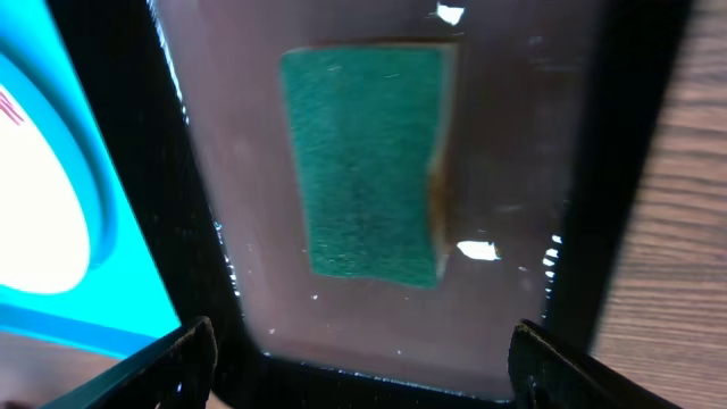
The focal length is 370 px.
The spot at <387, 305> sits deeper in the scene than the spot at <565, 33>, by 3.1 inches.
The range offset of the spot at <394, 293> beyond the spot at <521, 193> is 1.8 inches.
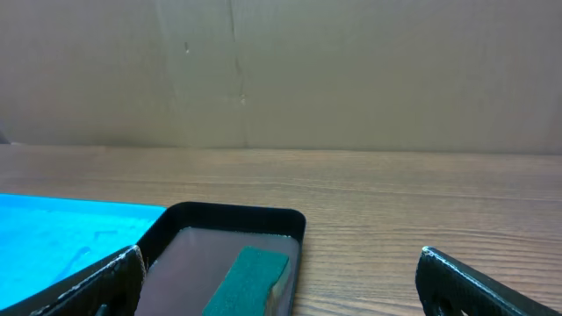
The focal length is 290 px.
The spot at <402, 30> sits deeper in the scene than the spot at <450, 226>, by 4.7 inches.
The range offset of the spot at <399, 190> beyond the spot at <232, 240> is 3.8 inches.
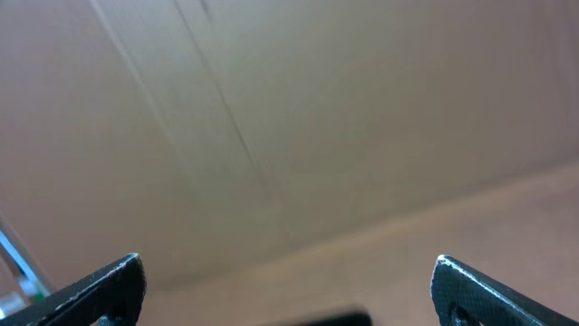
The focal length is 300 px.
The spot at <19, 104> sits deeper in the scene than the spot at <526, 202>, by 7.8 inches.
The range offset of the spot at <23, 118> beyond the spot at <528, 157> is 4.6 inches.
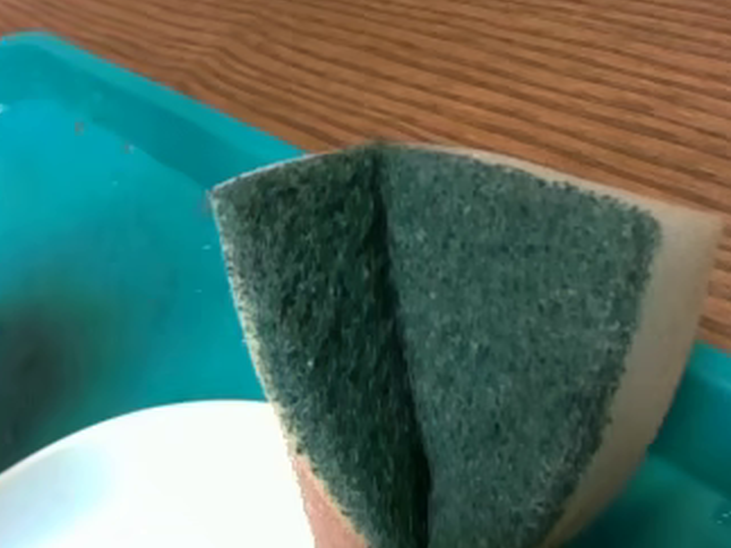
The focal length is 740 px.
The spot at <259, 440> sits deeper in the scene than the spot at <564, 401>, by 2.3 inches.
The range offset of the spot at <195, 243> beyond the spot at <680, 472> is 3.1 inches.
